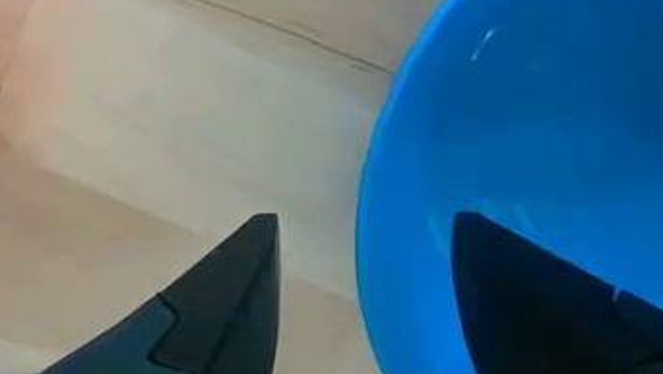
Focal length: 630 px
true distance the point at (262, 200) to the point at (252, 30): 3.9 centimetres
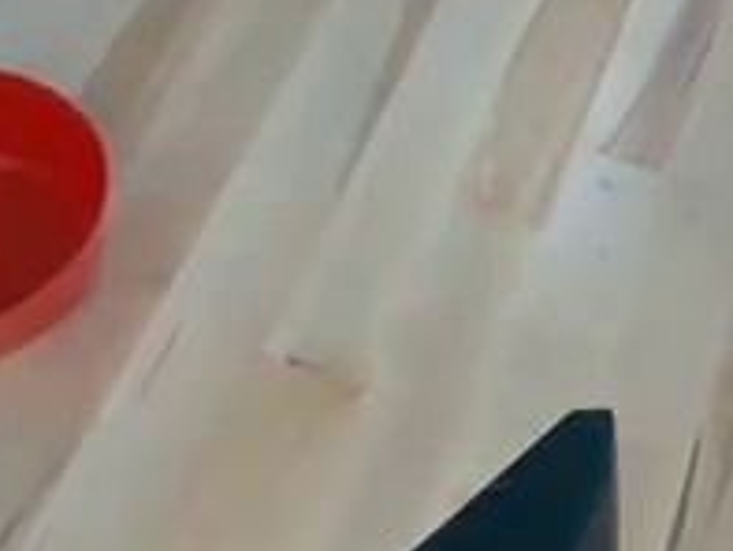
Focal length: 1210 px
true distance the point at (13, 482) to the point at (377, 430): 13.0 centimetres
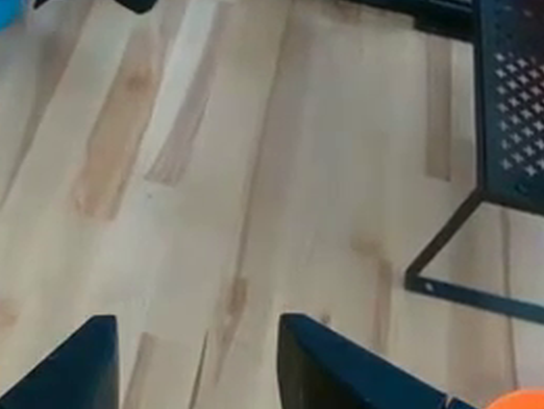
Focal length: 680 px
true distance the point at (59, 236) to the point at (59, 326): 7.4 centimetres
